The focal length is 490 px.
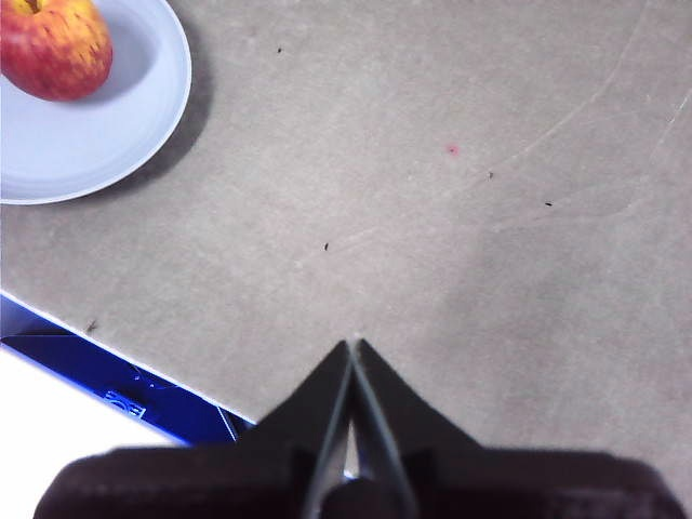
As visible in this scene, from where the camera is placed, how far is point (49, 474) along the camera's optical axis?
1.125 ft

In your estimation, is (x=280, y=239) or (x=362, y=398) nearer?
(x=362, y=398)

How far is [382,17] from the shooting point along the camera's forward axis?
1.369 feet

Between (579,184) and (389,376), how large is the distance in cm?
36.5

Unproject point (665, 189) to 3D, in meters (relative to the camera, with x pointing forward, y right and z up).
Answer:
(0.425, 0.269, 0.059)

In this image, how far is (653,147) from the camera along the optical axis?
43.4 cm

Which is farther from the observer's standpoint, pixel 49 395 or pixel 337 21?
pixel 337 21

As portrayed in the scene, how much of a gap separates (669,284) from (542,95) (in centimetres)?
19.1

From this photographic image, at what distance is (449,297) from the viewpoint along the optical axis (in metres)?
0.369

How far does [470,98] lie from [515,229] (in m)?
0.118

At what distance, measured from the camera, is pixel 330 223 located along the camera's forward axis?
0.367 m

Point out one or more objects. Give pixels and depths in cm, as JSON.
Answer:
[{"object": "plate", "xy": [97, 141], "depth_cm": 34.6}, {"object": "apple", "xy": [54, 49], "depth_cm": 28.1}]

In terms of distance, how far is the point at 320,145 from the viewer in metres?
0.380

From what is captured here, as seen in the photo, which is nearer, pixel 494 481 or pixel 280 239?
pixel 494 481

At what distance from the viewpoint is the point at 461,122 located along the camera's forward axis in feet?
1.334

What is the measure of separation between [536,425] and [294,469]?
1.128 ft

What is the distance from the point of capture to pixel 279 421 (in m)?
0.087

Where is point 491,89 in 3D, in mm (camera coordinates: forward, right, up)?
(419, 117, 145)
